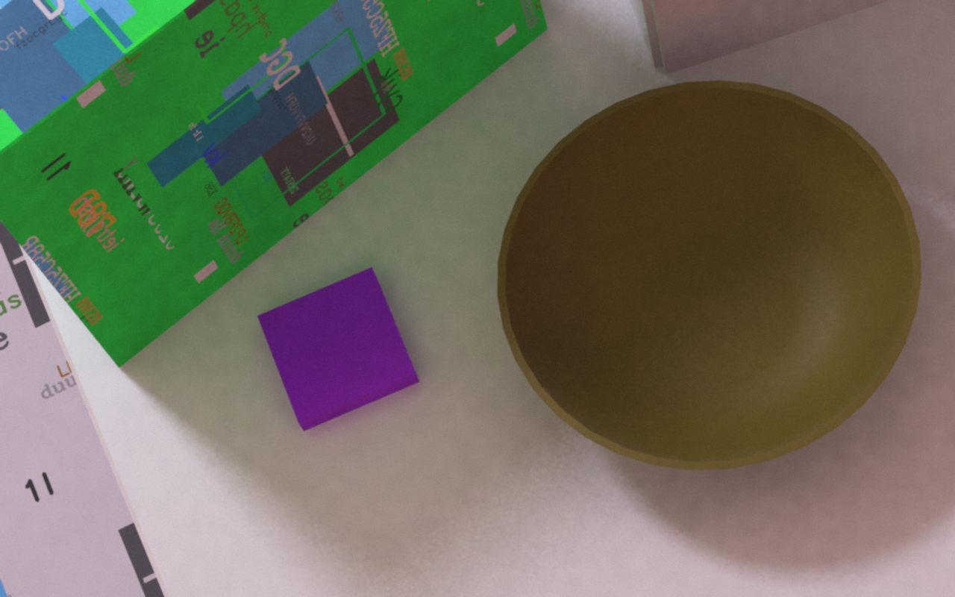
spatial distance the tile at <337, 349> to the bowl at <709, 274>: 142 millimetres.
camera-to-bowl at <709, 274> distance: 929 millimetres.
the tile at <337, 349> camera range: 934 millimetres.
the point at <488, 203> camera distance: 959 millimetres.
